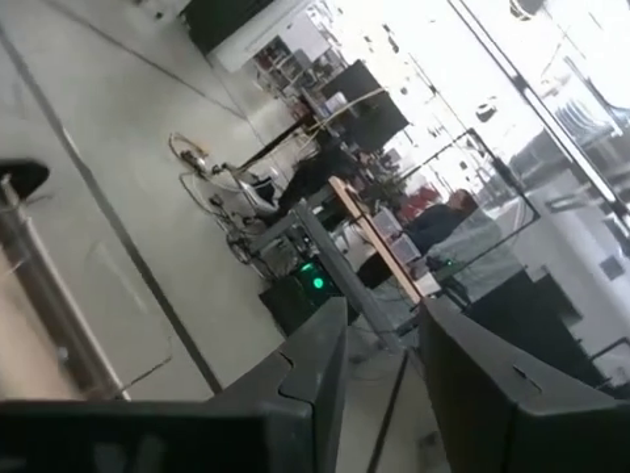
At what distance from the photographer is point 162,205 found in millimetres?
2588

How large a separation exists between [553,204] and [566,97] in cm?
89.6

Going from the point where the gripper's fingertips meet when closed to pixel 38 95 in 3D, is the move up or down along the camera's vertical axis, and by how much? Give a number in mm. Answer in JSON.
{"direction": "up", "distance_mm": 739}

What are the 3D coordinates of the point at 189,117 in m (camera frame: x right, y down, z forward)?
(-1.098, -1.048, 3.835)

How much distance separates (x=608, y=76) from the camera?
2.931 metres

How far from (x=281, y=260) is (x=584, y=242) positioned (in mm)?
2667

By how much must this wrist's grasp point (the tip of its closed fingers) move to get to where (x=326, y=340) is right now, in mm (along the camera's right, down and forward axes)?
(-16, 0, -29)

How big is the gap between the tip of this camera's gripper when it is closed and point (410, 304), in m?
2.970

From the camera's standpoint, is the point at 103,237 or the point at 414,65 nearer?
the point at 103,237

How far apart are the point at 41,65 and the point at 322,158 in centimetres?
181.4

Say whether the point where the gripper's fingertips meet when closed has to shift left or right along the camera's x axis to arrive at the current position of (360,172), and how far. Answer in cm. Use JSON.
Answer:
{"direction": "right", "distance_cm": 33.3}

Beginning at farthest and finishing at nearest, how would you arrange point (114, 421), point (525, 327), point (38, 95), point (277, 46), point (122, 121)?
1. point (277, 46)
2. point (525, 327)
3. point (122, 121)
4. point (38, 95)
5. point (114, 421)

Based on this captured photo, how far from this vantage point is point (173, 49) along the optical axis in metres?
4.557

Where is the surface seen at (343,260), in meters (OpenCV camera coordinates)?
(0.201, 0.169, 2.950)

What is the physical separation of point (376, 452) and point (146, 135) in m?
2.637

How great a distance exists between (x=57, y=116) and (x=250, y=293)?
56.82 inches

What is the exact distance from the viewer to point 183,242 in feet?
8.285

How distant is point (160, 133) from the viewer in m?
3.202

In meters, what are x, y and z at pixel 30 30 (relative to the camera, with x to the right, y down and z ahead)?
(-1.654, -1.200, 2.586)

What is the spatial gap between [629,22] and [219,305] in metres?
2.931

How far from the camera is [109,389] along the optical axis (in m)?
0.406

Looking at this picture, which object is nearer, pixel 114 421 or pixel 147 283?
pixel 114 421

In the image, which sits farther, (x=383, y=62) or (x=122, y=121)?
(x=383, y=62)

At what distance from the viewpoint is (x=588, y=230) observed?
360.0cm

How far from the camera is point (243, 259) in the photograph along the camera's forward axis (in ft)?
9.896

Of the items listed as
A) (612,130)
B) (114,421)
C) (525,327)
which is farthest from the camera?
(525,327)

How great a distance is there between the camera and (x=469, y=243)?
366.7 cm
